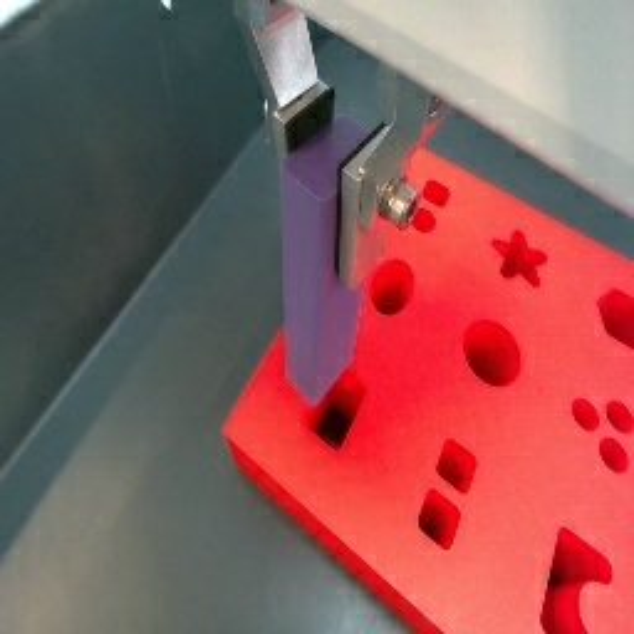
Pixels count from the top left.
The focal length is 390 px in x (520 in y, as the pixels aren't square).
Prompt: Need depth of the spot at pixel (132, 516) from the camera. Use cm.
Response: 24.4cm.

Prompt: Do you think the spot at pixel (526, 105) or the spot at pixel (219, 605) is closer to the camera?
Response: The spot at pixel (526, 105).

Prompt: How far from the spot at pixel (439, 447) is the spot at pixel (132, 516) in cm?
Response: 19.2cm.

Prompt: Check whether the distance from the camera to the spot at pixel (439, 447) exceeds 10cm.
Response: Yes.

